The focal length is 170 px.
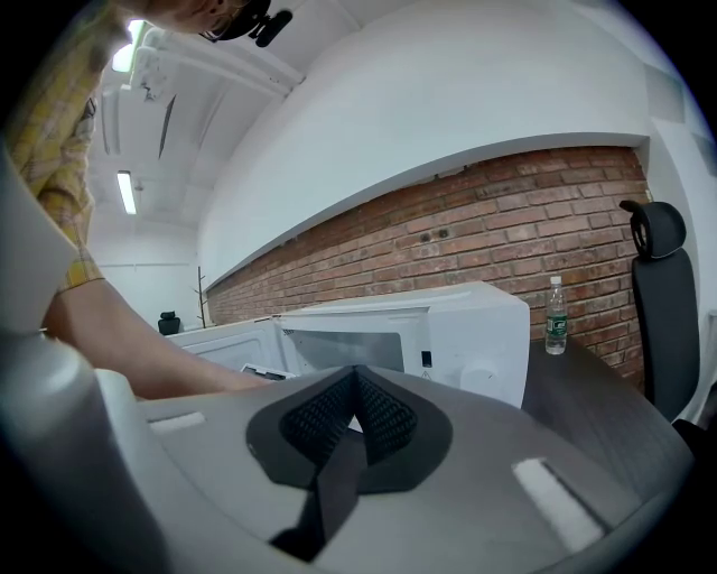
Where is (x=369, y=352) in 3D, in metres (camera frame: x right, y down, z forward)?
(0.035, 0.220, 0.522)

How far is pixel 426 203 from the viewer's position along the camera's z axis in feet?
1.984

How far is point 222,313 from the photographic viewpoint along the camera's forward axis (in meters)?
2.318

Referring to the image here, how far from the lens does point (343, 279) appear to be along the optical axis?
2.822ft

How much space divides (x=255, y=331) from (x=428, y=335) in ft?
1.070

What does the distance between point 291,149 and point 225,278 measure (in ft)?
6.627

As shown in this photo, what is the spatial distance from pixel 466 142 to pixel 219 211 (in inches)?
105.14

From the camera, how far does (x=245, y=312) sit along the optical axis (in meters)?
1.650

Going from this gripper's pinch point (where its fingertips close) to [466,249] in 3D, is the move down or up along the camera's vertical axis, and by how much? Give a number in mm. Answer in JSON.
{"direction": "up", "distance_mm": 179}

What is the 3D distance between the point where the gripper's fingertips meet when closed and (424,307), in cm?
11.5

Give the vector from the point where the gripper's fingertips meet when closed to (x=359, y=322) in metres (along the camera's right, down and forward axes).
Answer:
(0.008, 0.001, 0.131)

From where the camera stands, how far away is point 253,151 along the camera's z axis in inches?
46.76

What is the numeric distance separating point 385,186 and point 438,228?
0.855ft

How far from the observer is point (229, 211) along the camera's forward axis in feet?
4.966

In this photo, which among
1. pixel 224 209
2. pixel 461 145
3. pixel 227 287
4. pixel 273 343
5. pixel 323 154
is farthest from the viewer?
pixel 227 287

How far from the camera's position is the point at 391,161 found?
1.767 feet

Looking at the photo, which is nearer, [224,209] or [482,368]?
[482,368]

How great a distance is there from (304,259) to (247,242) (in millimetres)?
647

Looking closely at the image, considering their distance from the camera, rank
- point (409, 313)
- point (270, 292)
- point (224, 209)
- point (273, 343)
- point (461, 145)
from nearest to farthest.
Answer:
point (409, 313) → point (273, 343) → point (461, 145) → point (270, 292) → point (224, 209)

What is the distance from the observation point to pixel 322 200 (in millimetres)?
737

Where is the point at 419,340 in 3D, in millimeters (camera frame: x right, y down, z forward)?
(74, 67, 192)

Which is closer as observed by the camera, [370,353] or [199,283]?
[370,353]

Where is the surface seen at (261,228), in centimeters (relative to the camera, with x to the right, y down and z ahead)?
(-68.4, -39.9, 107.3)

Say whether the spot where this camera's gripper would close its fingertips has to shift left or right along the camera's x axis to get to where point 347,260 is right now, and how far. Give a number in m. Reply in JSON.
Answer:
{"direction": "left", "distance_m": 0.045}

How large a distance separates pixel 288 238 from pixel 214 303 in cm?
287.6

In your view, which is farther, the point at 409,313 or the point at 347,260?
the point at 347,260

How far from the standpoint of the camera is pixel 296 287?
1.089 m
